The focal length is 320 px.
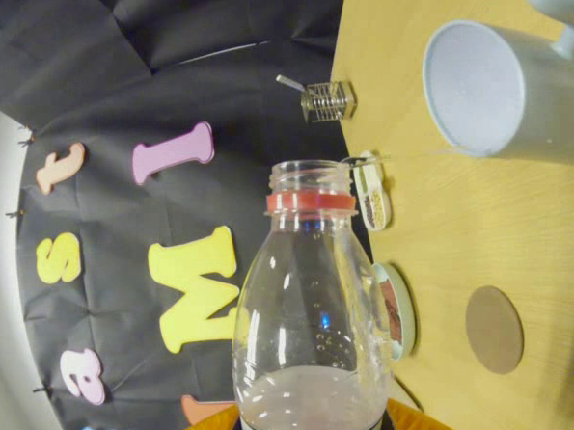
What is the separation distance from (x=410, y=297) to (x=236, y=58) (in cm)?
106.2

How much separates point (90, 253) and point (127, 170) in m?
0.35

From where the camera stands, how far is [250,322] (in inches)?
3.93

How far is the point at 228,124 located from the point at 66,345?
1.08m

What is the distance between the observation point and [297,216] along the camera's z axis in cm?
10.6

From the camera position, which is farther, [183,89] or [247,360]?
[183,89]

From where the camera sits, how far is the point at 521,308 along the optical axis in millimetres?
246

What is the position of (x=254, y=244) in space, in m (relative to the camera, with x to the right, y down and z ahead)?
(-0.087, 0.087, 0.829)

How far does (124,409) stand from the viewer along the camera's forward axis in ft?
2.58

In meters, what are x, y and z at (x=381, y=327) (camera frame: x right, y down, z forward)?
(0.033, 0.044, 0.100)

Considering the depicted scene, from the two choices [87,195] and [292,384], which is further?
[87,195]

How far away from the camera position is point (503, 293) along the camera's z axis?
0.28 m

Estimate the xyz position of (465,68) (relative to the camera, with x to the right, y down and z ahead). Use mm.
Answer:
(85, -91, 125)

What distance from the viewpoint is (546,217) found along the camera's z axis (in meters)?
0.21

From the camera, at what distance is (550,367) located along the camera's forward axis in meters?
0.19

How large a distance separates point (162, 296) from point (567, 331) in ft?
3.06

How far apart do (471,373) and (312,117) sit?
0.64m

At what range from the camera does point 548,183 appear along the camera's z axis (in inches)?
7.97

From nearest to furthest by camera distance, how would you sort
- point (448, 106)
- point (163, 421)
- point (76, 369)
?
point (448, 106) < point (163, 421) < point (76, 369)

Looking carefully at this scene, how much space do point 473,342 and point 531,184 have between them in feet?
0.84

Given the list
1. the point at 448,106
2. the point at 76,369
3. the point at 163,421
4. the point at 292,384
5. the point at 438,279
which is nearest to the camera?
the point at 292,384

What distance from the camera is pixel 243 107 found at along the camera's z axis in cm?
95.8

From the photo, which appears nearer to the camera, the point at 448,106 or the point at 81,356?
the point at 448,106
